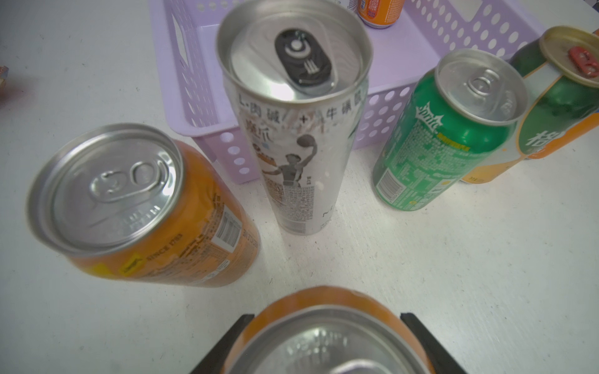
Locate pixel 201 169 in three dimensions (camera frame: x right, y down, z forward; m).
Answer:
(-0.053, -0.013, 0.096)

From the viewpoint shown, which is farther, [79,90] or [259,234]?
[79,90]

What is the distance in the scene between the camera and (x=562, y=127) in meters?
0.150

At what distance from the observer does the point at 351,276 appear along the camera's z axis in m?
0.188

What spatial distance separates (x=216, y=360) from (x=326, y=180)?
0.081m

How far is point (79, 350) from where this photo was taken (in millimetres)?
155

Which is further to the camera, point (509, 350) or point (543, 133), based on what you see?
point (509, 350)

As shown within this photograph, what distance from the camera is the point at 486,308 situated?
0.188 metres

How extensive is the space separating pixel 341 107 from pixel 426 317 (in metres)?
0.185

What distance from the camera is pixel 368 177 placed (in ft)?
0.743

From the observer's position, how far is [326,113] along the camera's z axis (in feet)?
0.234

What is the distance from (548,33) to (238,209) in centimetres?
23.9

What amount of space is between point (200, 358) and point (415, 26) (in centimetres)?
47.8

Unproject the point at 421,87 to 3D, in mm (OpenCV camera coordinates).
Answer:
(67, -69, 136)

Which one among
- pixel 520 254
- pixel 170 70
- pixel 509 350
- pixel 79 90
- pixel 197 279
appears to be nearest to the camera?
pixel 197 279

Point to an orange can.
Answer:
(320, 299)

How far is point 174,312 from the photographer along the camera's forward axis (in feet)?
0.552

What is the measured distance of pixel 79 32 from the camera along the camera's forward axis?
0.891 feet
